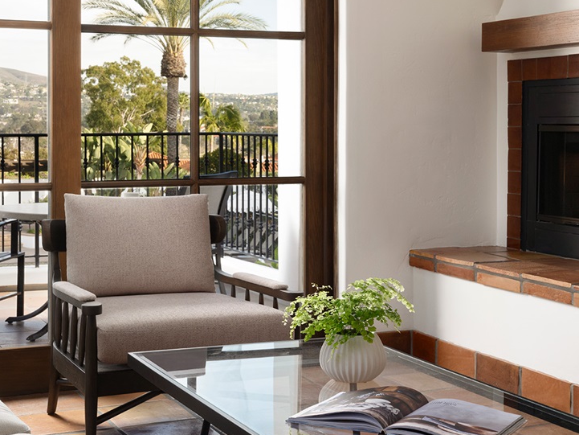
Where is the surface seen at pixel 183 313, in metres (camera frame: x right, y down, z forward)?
(-0.35, 0.31, 3.51)

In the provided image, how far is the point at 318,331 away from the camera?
8.97 feet

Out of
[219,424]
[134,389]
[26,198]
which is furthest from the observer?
[26,198]

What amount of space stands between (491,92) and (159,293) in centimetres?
195

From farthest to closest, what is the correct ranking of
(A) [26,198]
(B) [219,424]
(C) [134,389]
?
(A) [26,198], (C) [134,389], (B) [219,424]

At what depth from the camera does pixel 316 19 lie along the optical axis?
15.4 ft

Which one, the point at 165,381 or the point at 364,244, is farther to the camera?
the point at 364,244

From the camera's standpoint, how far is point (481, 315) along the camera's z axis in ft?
14.1

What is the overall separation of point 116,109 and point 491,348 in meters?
1.81

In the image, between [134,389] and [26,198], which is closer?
[134,389]

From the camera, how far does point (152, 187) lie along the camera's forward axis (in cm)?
448

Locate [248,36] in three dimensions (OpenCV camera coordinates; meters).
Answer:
(-0.18, -0.78, 4.59)

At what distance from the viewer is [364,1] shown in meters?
4.63

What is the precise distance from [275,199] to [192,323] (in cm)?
138

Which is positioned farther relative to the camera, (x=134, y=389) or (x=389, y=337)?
(x=389, y=337)

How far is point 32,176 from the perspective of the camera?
427 centimetres

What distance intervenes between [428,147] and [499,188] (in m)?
0.40

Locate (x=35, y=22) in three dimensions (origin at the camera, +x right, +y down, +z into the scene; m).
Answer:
(-1.01, -0.77, 4.23)

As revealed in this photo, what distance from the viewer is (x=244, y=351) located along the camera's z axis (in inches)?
120

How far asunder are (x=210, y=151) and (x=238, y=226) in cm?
35

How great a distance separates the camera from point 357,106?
15.3 ft

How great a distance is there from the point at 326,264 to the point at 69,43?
1.47 m

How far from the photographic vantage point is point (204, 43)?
4511 mm
